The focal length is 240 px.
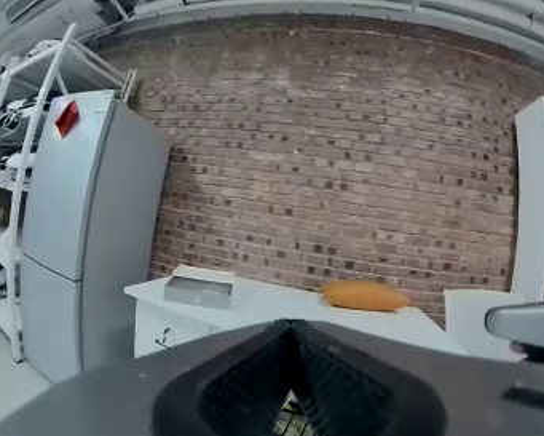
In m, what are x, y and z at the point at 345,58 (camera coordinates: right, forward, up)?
(0.445, 1.261, 0.980)

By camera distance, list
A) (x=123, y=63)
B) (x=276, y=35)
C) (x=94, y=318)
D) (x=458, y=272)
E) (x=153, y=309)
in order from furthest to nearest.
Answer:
(x=123, y=63) → (x=276, y=35) → (x=458, y=272) → (x=94, y=318) → (x=153, y=309)

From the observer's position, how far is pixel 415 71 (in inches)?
46.11

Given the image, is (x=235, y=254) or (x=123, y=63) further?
(x=123, y=63)

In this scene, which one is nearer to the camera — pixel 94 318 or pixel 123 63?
pixel 94 318

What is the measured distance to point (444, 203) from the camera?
111.9 centimetres

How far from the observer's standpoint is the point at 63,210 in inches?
34.80

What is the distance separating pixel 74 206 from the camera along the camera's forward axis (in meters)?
0.872

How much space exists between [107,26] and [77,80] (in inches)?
28.10

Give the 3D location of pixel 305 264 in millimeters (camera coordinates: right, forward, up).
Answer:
(176, 1257, -247)

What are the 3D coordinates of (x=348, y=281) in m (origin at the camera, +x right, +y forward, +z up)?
(0.339, 1.030, -0.288)

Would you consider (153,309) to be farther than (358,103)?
No

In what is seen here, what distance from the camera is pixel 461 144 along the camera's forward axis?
1.105m

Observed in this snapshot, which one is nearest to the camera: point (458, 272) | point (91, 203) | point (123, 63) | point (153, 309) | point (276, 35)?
point (153, 309)

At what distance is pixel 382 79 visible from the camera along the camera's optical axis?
1211 millimetres

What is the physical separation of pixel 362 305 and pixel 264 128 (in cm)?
106.9

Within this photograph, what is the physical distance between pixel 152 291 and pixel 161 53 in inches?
68.41

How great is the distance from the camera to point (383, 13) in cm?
121.4

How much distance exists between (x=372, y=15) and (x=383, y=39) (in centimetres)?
23.2

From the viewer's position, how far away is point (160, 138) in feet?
4.176

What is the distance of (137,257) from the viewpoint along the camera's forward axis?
1.262 m

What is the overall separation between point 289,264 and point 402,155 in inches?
33.63

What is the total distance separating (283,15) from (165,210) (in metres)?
1.556
